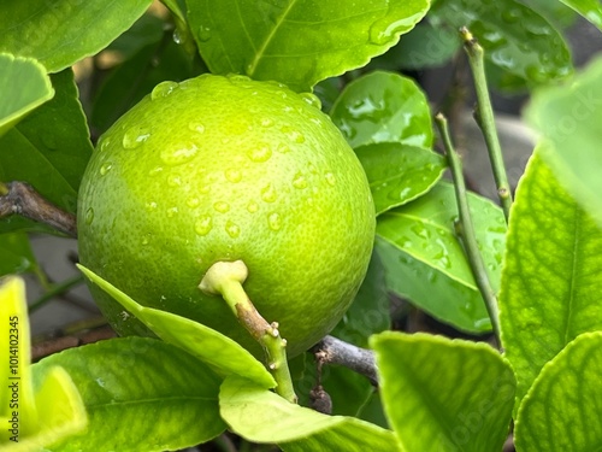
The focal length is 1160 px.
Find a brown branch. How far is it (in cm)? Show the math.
Position in the image: (347, 357)
Edges: (316, 344), (377, 370)
Span in the image = √((377 - 316)² + (370 - 344)²) = 66 px
True span ≈ 1.6 cm
Depth = focal length · true span / span in the image = 1160 · 1.6 / 66 = 28.1 cm
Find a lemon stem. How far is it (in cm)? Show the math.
Position in the image: (251, 320)
Edges: (216, 263), (296, 400)
Span in the image = √((296 - 216)² + (400 - 263)²) = 159 px
True span ≈ 3.1 cm
Depth = focal length · true span / span in the image = 1160 · 3.1 / 159 = 22.6 cm
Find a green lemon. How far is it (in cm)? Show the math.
Position in the image: (228, 207)
Edges: (83, 178), (372, 239)
Span in the image = √((372 - 83)² + (239 - 178)²) = 295 px
True span ≈ 6.1 cm
Depth = focal length · true span / span in the image = 1160 · 6.1 / 295 = 24.0 cm
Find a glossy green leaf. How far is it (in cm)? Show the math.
Position in the image: (192, 338)
Edges: (78, 268), (273, 383)
Span in the image = √((273 - 78)² + (383 - 268)²) = 226 px
True span ≈ 4.2 cm
Depth = focal length · true span / span in the image = 1160 · 4.2 / 226 = 21.6 cm
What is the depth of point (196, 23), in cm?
27.9
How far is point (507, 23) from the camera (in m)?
0.361
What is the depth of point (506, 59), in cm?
36.7
